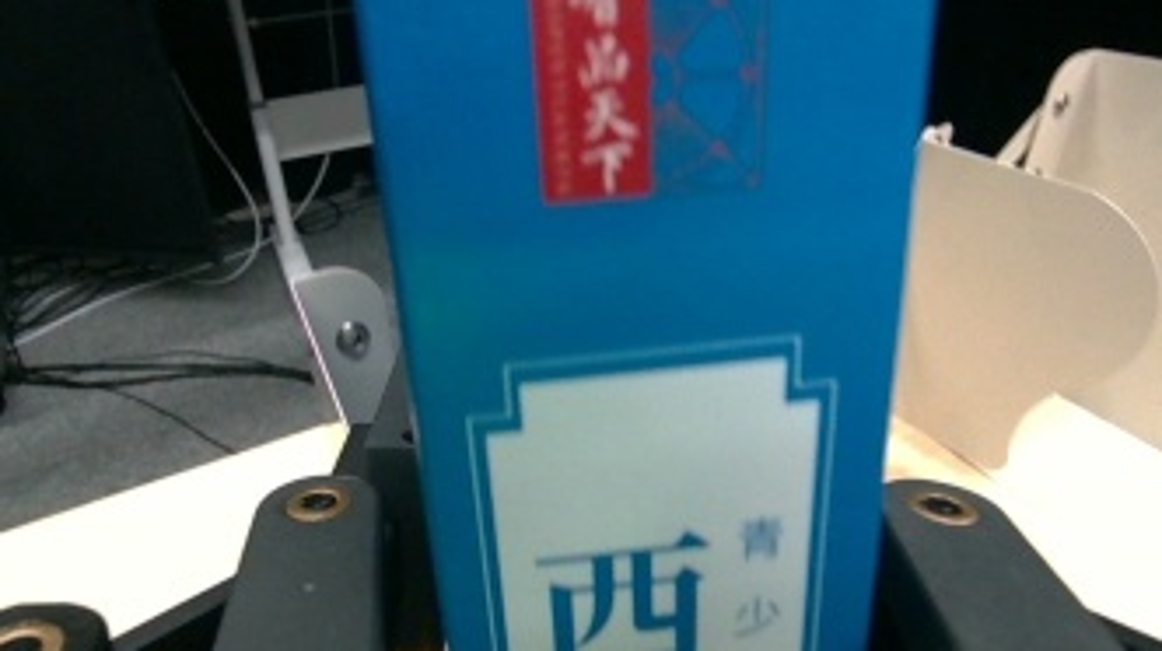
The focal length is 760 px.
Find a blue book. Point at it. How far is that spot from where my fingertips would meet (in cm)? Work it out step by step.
Where the fingertips would meet: at (586, 390), depth ≈ 11.2 cm
Blue book: at (649, 82), depth ≈ 4.7 cm
Ahead = object depth − fingertip depth = 4.7 − 11.2 = -6.5 cm
Right of the fingertips ≈ -0.2 cm
Down from the fingertips ≈ -2.3 cm
Total distance = √(ahead² + right² + down²) = √((-6.5)² + (-0.2)² + (-2.3)²) = 6.9 cm
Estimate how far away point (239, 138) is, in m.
1.86
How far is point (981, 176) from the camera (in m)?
0.29
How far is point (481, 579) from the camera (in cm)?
6.1
